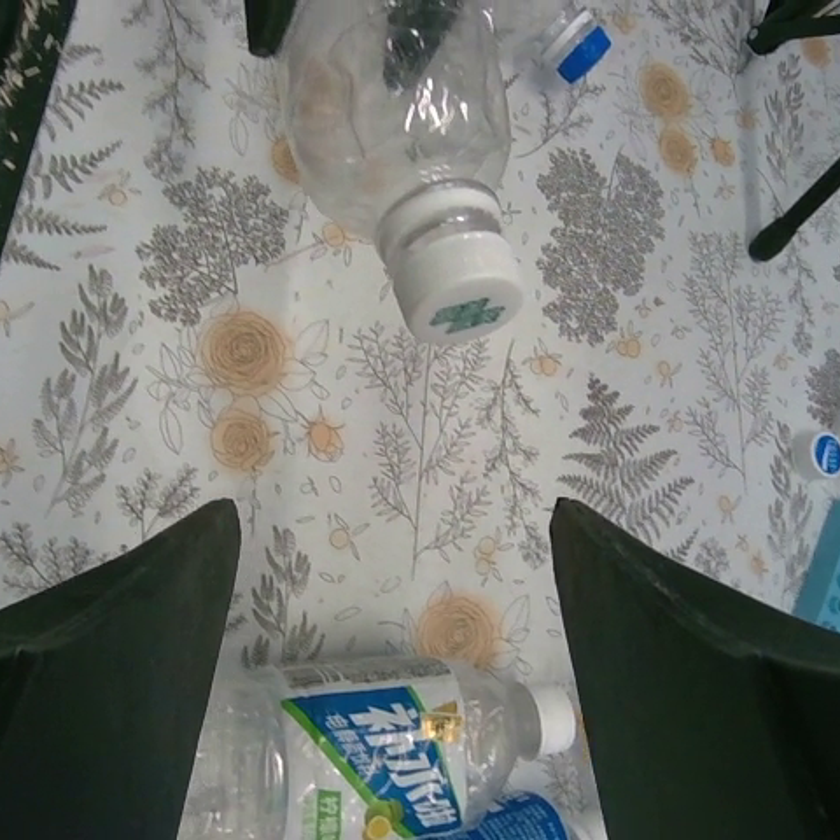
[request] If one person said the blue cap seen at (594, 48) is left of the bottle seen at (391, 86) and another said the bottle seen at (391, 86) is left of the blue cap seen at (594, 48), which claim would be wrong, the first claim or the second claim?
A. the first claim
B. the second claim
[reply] A. the first claim
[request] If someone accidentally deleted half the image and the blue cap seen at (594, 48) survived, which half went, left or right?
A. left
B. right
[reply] A. left
